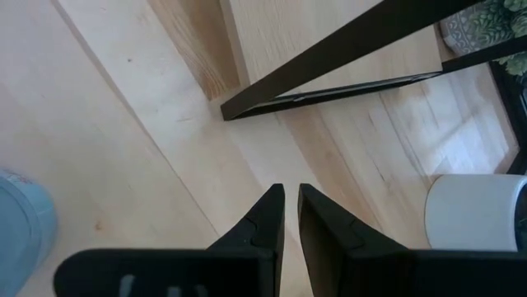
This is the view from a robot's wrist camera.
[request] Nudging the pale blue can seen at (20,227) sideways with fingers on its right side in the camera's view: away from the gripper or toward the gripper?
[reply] away from the gripper
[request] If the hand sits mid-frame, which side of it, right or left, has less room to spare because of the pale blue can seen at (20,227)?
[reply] left
